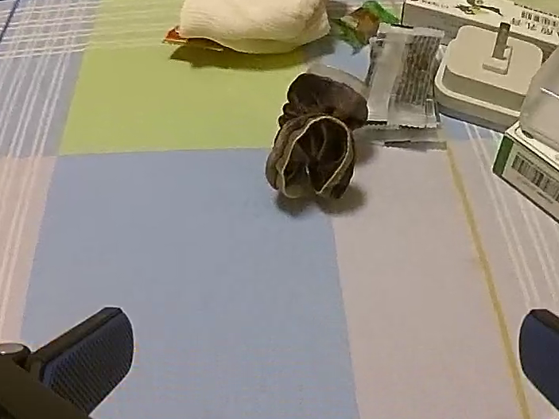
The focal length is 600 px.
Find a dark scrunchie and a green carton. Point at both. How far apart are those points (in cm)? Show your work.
Dark scrunchie: pixel (316, 151), depth ~ 27.0 cm
Green carton: pixel (550, 175), depth ~ 28.6 cm
Difference in the image plane ~ 11.8 cm
Depth difference = 28.6 - 27.0 = 1.6 cm
Total distance = sqrt(difference in the image plane**2 + depth difference**2) = sqrt(11.8**2 + 1.6**2) = 11.9 cm
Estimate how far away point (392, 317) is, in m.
0.258
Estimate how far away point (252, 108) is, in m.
0.341
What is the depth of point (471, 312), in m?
0.261
